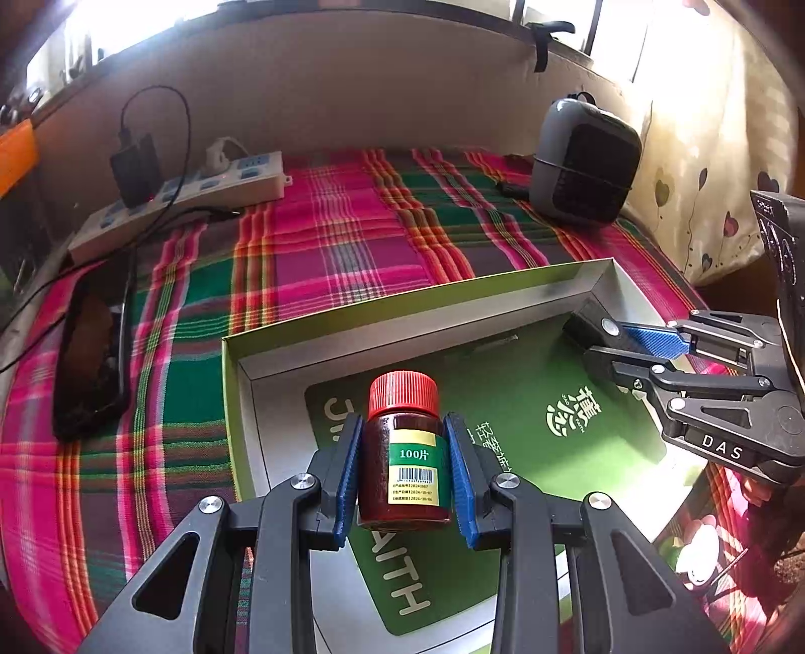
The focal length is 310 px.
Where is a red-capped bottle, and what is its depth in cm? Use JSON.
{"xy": [403, 491], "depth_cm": 8.3}
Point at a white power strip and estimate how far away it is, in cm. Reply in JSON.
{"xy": [252, 180], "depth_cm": 22.1}
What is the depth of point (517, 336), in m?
0.170
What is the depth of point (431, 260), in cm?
20.6
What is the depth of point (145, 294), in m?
0.166
